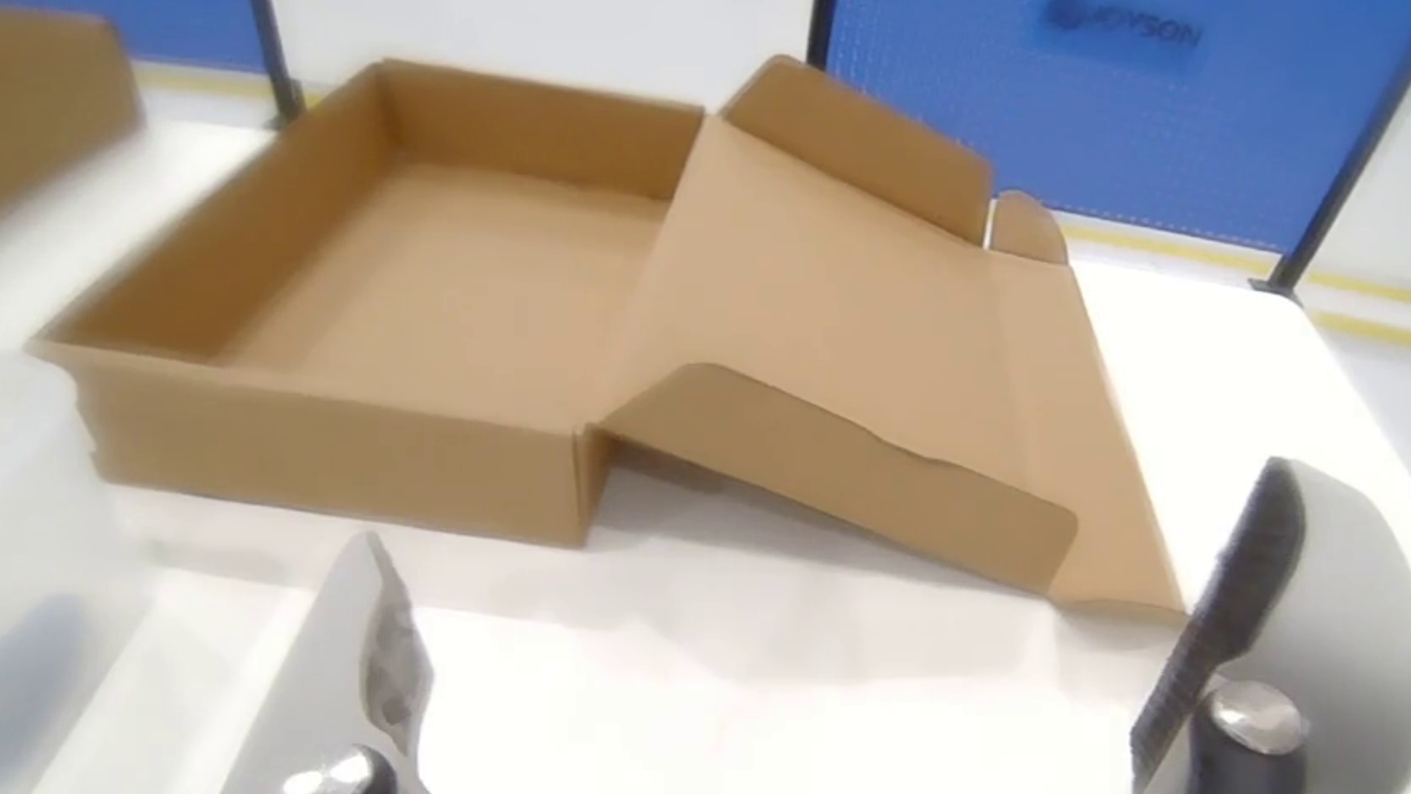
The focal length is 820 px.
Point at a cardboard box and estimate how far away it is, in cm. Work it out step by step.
Position in the image: (452, 286)
Edges: (161, 242), (1095, 351)
Apparent span = √((1095 - 161)² + (351 - 242)²) = 940 px
Physical span ≈ 49.0 cm
Distance = focal length × physical span / apparent span = 820 × 49.0 / 940 = 42.7 cm
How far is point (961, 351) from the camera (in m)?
0.449
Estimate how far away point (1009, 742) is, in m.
0.309
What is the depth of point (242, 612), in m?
0.301
